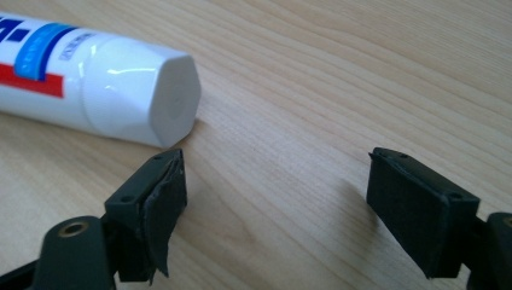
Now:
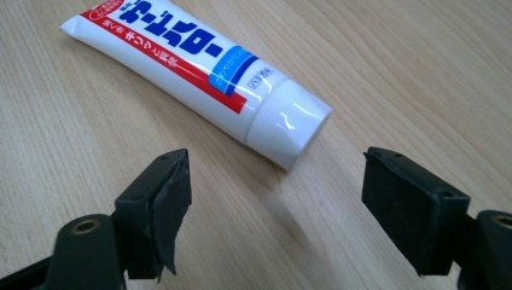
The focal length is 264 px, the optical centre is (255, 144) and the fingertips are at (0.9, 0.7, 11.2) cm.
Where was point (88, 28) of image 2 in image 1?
out of view
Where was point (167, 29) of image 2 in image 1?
out of view
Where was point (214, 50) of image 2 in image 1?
[18, 35]
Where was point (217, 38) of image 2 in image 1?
[27, 21]
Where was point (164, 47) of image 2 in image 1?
out of view
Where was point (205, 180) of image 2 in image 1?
[75, 196]
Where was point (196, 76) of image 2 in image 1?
[1, 73]
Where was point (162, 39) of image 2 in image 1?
out of view
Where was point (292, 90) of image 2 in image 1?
[121, 44]
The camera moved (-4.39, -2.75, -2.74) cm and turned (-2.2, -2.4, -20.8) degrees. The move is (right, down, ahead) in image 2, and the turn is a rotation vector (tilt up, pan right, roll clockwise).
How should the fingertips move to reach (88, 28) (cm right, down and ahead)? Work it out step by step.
Match in image 1: out of view, so can't triangulate
Depth ≈ 14.3 cm
Right of the camera ≈ -9.2 cm
Down from the camera ≈ -6.4 cm
From the fingertips = (right, down, depth) - fingertips = (-9.2, -6.4, 14.3) - (0.9, 0.7, 11.2) = (-10.1, -7.1, 3.1) cm
Between the fingers? no
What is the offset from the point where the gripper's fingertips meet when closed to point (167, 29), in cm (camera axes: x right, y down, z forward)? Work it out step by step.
Match in image 1: out of view, so can't triangulate
Depth ≈ 13.7 cm
Right of the camera = (x - centre x) · depth / focal length = (167 - 255) · 13.7 / 264 = -4.6 cm
Down from the camera = (y - centre y) · depth / focal length = (29 - 144) · 13.7 / 264 = -6.0 cm
From the fingertips = (right, down, depth) - fingertips = (-4.6, -6.0, 13.7) - (0.9, 0.7, 11.2) = (-5.5, -6.7, 2.5) cm
Between the fingers? no
